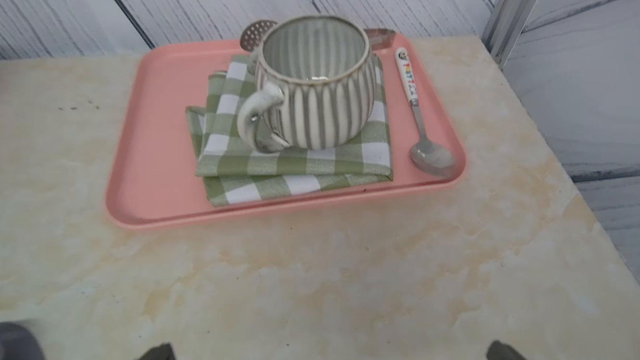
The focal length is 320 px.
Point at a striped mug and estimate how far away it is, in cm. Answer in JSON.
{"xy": [311, 62], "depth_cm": 27.2}
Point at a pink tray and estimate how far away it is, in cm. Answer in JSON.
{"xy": [156, 196], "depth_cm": 26.7}
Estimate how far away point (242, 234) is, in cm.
25.4
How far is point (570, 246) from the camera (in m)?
0.262
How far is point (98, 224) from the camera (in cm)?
25.5
